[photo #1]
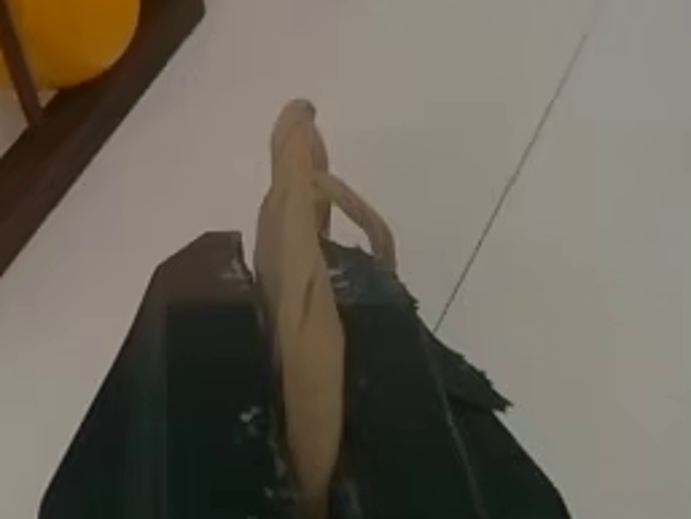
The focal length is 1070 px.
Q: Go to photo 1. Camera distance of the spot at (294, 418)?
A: 6.9 cm
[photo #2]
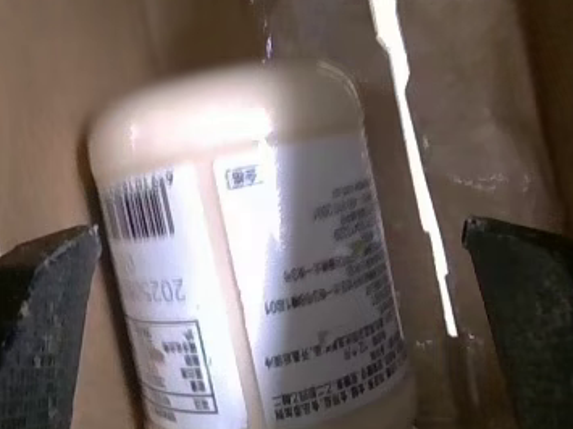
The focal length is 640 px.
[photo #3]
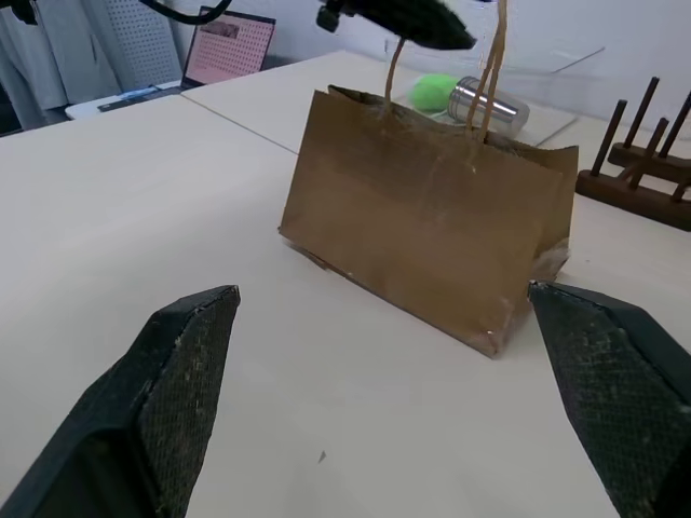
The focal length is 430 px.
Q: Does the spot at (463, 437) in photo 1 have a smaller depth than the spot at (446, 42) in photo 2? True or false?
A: true
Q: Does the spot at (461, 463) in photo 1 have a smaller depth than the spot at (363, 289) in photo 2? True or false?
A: true
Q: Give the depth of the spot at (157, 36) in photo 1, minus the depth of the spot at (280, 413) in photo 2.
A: 34.5 cm
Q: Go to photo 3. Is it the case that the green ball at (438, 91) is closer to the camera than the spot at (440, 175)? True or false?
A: false
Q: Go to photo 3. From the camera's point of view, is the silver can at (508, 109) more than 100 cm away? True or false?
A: false
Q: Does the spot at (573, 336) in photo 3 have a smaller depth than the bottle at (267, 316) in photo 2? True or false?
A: true
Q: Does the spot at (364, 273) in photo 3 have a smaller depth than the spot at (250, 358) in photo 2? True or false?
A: false
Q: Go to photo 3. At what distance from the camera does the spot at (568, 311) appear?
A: 8.6 cm
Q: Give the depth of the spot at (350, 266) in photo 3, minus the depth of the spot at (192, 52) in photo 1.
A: -13.7 cm
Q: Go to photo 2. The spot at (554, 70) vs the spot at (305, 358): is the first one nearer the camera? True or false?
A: false
